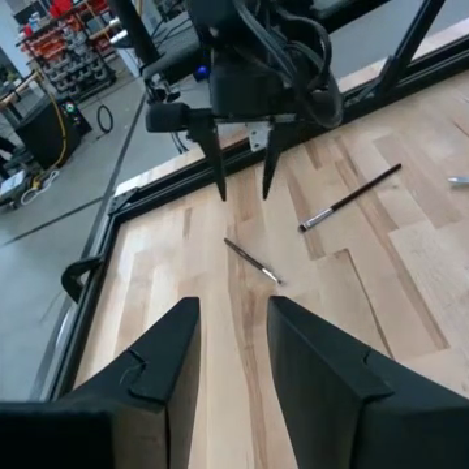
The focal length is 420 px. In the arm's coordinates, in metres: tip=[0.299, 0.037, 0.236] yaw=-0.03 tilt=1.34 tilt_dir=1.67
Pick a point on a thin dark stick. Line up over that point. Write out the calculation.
Thin dark stick: at (306, 226)
Going straight down, the gripper lands: below the image
Error right in the image ≈ 0.010 m
Error up in the image ≈ 0.366 m
Image right, in the arm's axes = (cos(yaw), sin(yaw)) = (cos(-0.03), sin(-0.03)) = (1.000, -0.030)
Image up, in the arm's axes = (-sin(yaw), cos(yaw)) = (0.030, 1.000)
Move = error right × image right + error up × image up = 0.010 × (1.000, -0.030) + 0.366 × (0.030, 1.000) = (0.021, 0.366) m
Target = tip + move = (0.299, 0.037) + (0.021, 0.366) = (0.320, 0.403) m
Length of the move = √(0.021² + 0.366²) = 0.367 m
Lined up before moving (within 0.02 m)? 0.367 ≥ 0.02, so no
